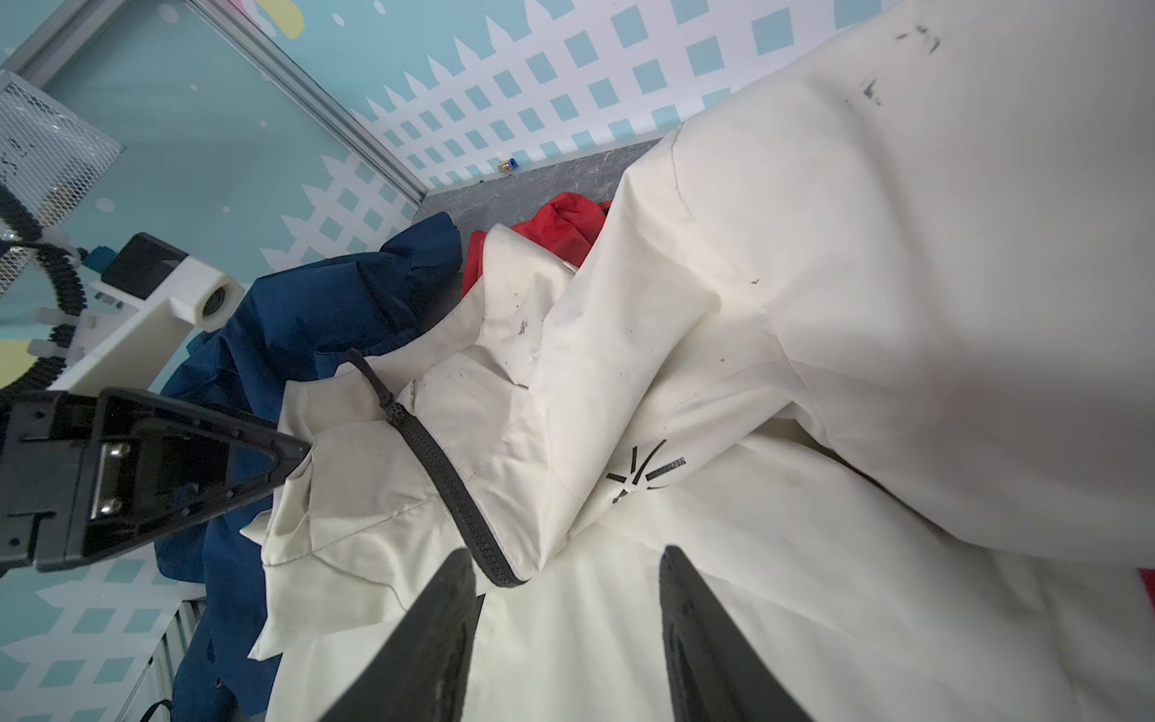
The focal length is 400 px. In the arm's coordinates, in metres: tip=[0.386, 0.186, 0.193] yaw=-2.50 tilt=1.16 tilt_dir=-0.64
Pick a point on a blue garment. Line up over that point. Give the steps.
Blue garment: pixel (319, 309)
Where the gripper would land: (724, 616)
Gap right in the image ≈ -0.353 m
Gap up in the image ≈ 0.266 m
Image right, in the arm's axes = (cos(yaw), sin(yaw)) = (cos(-2.50), sin(-2.50)) = (-0.801, -0.598)
Image up, in the arm's axes = (-sin(yaw), cos(yaw)) = (0.598, -0.801)
Move = gap right × image right + gap up × image up = -0.353 × (-0.801, -0.598) + 0.266 × (0.598, -0.801) = (0.442, -0.002) m
New position = tip + move = (0.386, 0.186) + (0.442, -0.002) = (0.828, 0.184) m
Distance to move = √(0.442² + (-0.002)²) = 0.442 m
Already lined up (within 0.02 m)? 0.442 ≥ 0.02, so no
